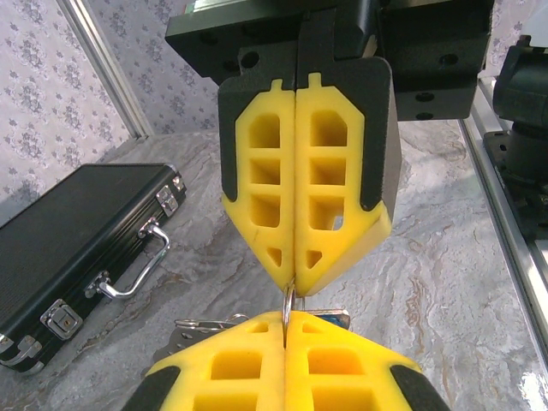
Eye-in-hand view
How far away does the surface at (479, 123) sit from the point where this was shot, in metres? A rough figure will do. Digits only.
0.50

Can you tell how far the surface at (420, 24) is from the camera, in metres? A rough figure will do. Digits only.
0.10

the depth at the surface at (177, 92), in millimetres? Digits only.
784

